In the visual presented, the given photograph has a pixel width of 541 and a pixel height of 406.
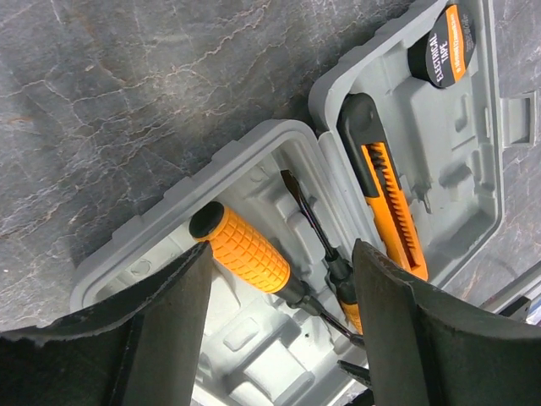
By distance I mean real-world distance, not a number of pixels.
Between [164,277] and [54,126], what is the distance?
0.073 metres

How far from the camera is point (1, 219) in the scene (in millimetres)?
135

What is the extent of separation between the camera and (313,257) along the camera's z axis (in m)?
0.198

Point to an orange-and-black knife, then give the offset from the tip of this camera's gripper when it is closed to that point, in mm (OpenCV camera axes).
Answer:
(388, 194), offset (64, -24, 61)

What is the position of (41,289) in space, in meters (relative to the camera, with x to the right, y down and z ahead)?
(-0.092, 0.035, 0.151)

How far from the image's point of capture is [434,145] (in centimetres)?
21.7

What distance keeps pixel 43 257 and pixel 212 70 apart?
0.330ft

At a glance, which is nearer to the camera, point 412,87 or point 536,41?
point 412,87

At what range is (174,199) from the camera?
0.147 metres

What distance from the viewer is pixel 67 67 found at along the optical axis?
5.06 inches

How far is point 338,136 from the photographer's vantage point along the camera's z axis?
17.0cm

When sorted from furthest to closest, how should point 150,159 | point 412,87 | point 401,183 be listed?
point 401,183 → point 412,87 → point 150,159

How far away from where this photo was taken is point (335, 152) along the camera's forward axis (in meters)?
0.172

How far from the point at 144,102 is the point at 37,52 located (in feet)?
0.120

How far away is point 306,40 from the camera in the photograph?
17.0 centimetres

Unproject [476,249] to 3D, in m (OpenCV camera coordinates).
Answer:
(0.167, 0.037, 0.288)

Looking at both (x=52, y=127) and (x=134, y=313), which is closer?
(x=134, y=313)

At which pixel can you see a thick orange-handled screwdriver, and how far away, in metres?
(248, 249), 0.163 metres

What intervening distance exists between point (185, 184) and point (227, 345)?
0.346 feet
